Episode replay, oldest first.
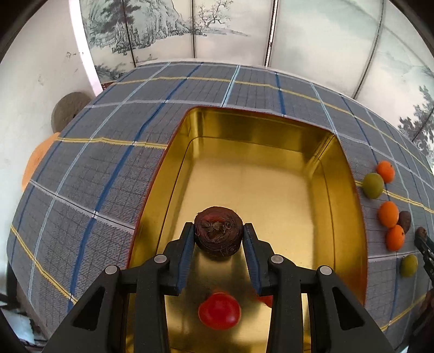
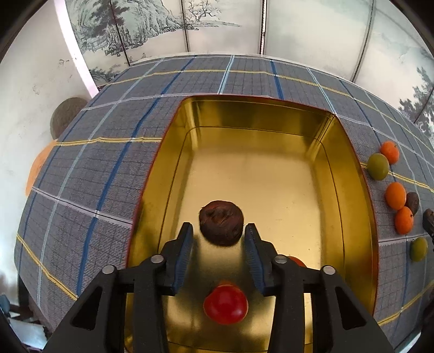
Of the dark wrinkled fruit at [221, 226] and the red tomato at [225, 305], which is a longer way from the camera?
The dark wrinkled fruit.
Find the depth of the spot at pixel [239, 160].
About 17.5 cm.
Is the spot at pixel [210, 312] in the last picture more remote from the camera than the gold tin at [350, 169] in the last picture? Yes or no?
No.
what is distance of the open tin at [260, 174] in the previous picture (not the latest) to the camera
About 18.1 cm.
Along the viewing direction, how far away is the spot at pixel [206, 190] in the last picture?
About 16.0 cm.
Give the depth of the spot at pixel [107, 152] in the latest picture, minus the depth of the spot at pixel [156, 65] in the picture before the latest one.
-19.0 cm.
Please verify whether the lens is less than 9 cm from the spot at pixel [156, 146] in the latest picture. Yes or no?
No.
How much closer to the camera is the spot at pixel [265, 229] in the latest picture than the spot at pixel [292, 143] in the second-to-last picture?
4.9 cm.
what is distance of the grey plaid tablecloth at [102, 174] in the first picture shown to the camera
About 17.9 cm.
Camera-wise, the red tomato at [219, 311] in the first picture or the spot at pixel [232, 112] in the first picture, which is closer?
The red tomato at [219, 311] in the first picture.
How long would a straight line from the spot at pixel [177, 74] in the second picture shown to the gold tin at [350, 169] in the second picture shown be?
About 35.3 cm.
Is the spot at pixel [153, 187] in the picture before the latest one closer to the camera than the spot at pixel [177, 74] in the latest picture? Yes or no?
Yes.
